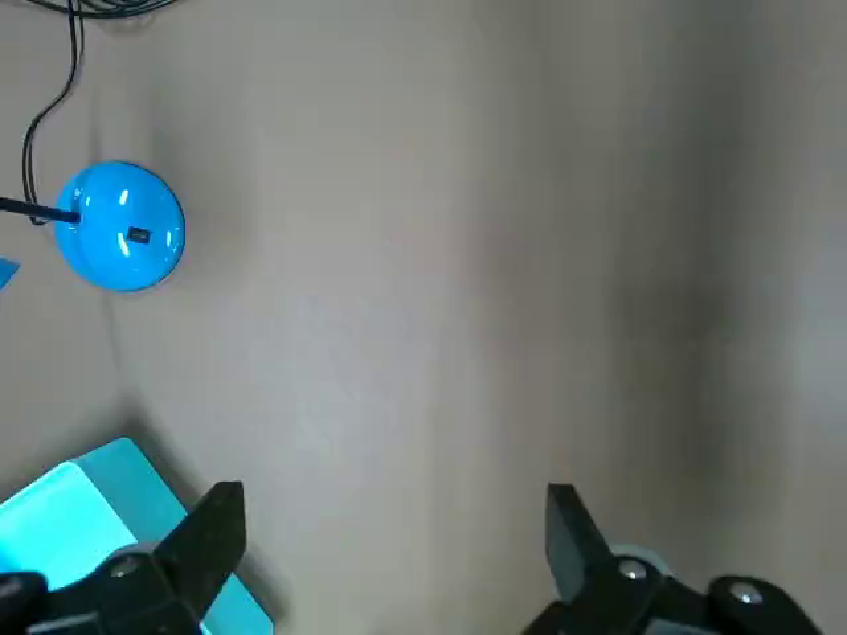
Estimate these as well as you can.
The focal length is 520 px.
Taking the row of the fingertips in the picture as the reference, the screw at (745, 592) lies below it.
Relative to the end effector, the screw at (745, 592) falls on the right.
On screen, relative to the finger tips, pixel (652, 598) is lower.
